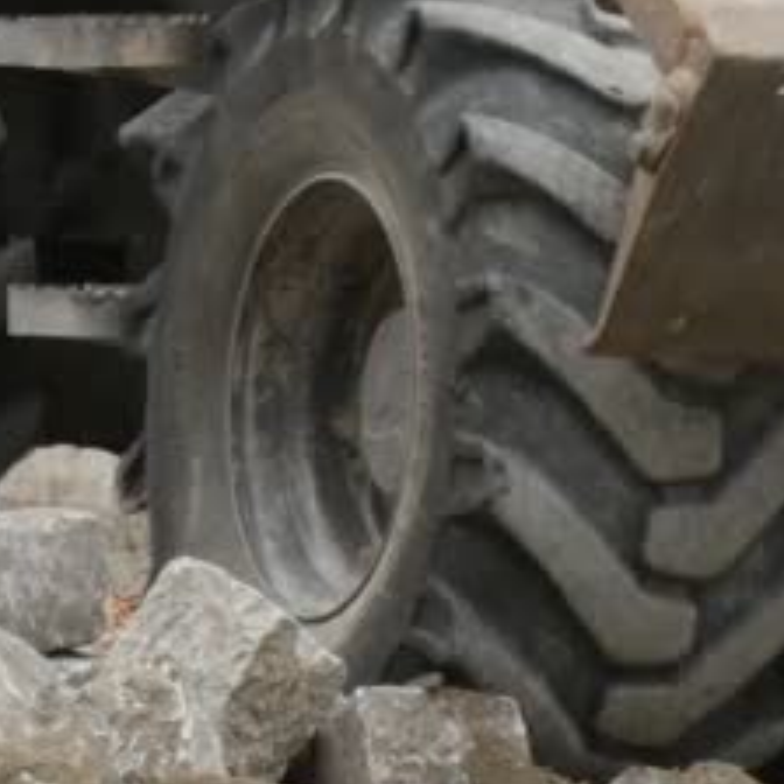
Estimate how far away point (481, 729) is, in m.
12.711
